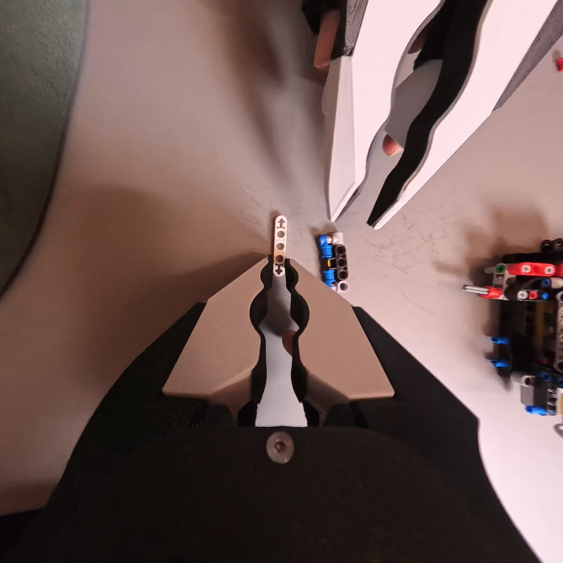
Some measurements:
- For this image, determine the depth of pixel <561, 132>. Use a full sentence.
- Looking through the camera, pixel <561, 132> is about 0.178 metres away.
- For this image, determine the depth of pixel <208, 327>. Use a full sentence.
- Looking through the camera, pixel <208, 327> is about 0.084 metres away.
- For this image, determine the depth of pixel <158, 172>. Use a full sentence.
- Looking through the camera, pixel <158, 172> is about 0.151 metres away.
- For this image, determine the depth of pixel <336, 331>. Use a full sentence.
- Looking through the camera, pixel <336, 331> is about 0.083 metres away.
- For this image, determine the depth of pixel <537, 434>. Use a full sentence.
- Looking through the camera, pixel <537, 434> is about 0.171 metres away.
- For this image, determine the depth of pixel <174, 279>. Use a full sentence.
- Looking through the camera, pixel <174, 279> is about 0.150 metres away.
